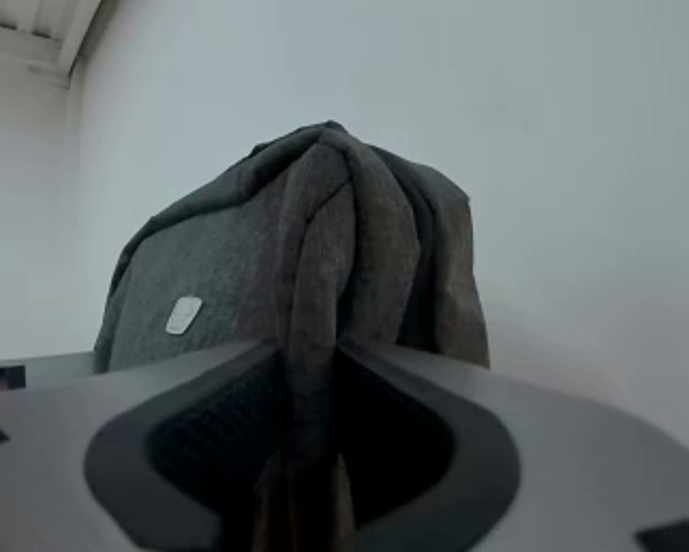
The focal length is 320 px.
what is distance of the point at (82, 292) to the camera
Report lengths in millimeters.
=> From the viewpoint of this photo, the point at (82, 292) is 1299 mm away.
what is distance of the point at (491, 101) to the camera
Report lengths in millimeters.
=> From the viewpoint of this photo, the point at (491, 101) is 296 mm away.
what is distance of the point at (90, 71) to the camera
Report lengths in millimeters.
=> From the viewpoint of this photo, the point at (90, 71) is 1164 mm away.
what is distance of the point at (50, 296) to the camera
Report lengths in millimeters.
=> From the viewpoint of this photo, the point at (50, 296) is 1334 mm away.
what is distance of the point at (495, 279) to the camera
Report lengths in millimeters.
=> From the viewpoint of this photo, the point at (495, 279) is 333 mm away.
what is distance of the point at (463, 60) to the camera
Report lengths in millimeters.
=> From the viewpoint of this photo, the point at (463, 60) is 300 mm away.
